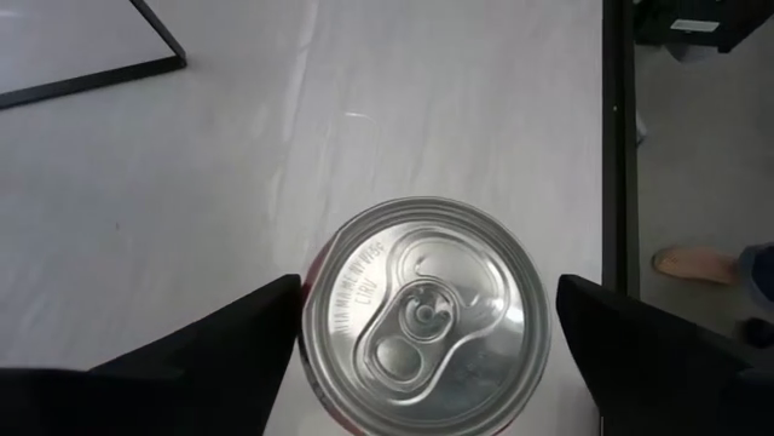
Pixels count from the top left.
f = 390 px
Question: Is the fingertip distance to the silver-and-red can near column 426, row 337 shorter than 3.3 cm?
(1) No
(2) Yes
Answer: (2)

